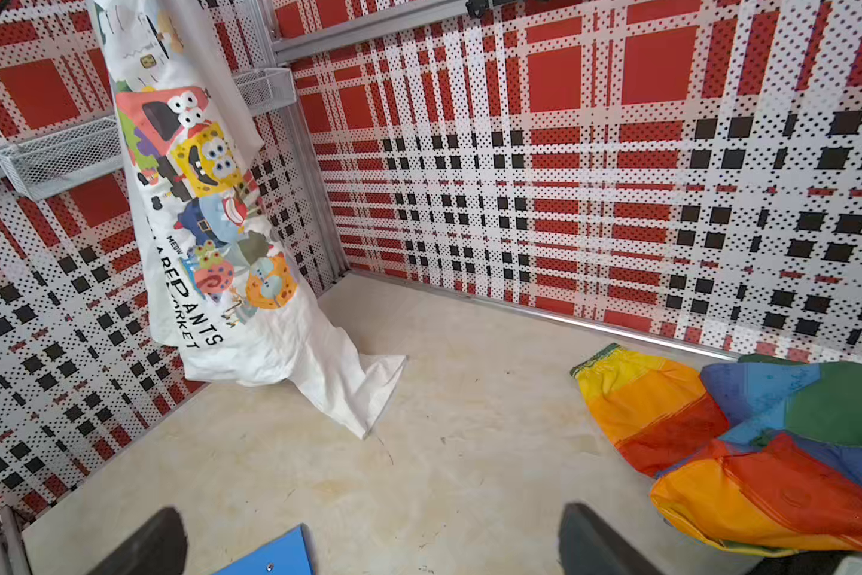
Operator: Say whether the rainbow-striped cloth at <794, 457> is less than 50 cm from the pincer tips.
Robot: Yes.
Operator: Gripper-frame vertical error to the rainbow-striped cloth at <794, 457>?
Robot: 11.6 cm down.
